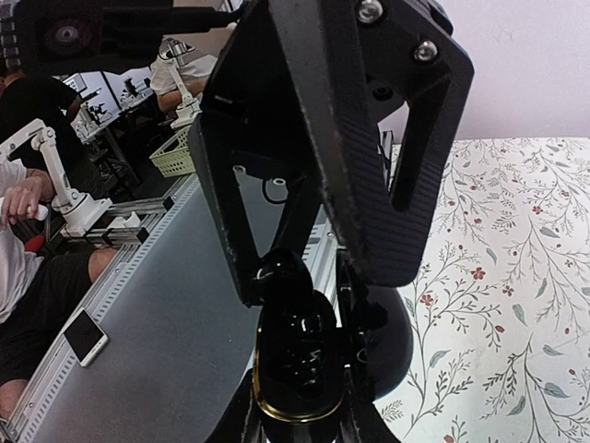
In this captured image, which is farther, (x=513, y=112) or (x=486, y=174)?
(x=513, y=112)

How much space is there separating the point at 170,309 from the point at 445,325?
15.79 inches

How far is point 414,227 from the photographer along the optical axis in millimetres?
63

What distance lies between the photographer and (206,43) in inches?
4.44

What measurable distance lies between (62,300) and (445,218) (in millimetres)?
964

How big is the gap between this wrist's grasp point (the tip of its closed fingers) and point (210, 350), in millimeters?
333

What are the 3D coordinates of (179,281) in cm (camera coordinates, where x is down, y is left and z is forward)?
(10.6, 20.1, 51.1)

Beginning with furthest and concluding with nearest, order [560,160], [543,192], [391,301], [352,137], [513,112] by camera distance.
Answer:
[513,112], [560,160], [543,192], [391,301], [352,137]

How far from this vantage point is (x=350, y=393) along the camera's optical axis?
6.5 cm

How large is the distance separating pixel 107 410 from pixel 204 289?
24.8 cm

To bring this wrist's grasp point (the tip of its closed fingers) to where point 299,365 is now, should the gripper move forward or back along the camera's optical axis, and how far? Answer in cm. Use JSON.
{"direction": "back", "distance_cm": 1.8}

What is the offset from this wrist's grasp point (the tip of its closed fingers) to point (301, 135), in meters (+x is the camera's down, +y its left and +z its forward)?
(-0.091, -0.001, 0.046)

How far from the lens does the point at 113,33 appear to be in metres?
0.073

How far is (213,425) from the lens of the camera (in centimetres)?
29.7

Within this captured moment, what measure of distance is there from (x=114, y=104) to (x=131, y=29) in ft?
13.117

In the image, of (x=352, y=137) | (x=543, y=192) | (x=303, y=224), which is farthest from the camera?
(x=543, y=192)

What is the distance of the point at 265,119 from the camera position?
0.438ft

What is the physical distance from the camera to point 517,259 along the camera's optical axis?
33.5cm

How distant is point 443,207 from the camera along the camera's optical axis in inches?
17.91

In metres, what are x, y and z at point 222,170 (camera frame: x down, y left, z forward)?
(-0.019, 0.028, 0.115)

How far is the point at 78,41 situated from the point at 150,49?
0.024 metres

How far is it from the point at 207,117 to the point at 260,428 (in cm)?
11.3

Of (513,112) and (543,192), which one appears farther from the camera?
(513,112)

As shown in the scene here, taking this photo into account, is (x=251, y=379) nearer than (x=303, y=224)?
Yes

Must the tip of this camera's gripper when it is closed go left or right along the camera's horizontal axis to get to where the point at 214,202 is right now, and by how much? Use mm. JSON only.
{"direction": "left", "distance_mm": 31}

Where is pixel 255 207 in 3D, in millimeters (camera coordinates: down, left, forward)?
(-25, 79, 614)

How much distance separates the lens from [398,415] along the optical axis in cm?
25.5
